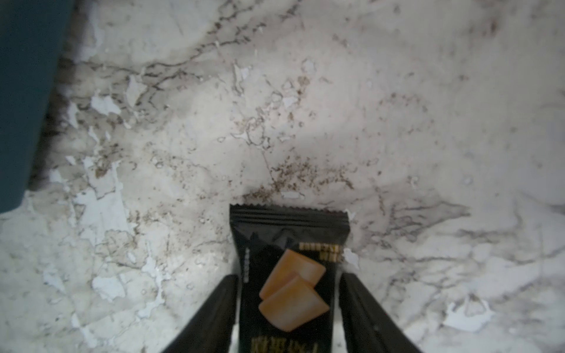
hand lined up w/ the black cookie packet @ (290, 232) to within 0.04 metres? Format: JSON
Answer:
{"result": true}
